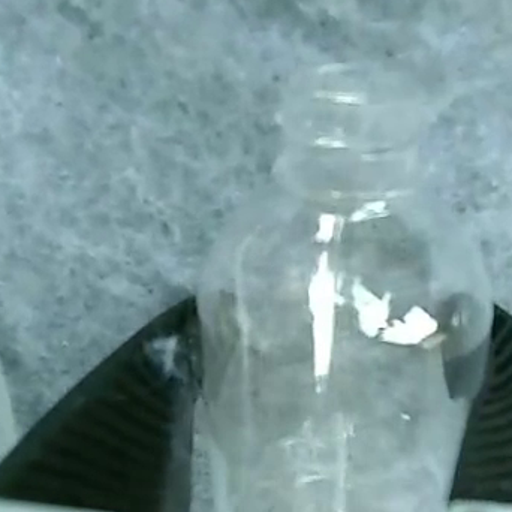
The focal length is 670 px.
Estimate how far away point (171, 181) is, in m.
0.108
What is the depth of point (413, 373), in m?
0.105
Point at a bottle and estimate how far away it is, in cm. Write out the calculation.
Pixel: (346, 309)
Endpoints: (199, 303), (491, 303)
Apparent span = 491 − 199 = 292 px
Actual span ≈ 4.7 cm
Distance from the camera = focal length × actual span / apparent span = 670 × 4.7 / 292 = 10.8 cm
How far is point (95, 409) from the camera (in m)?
0.092
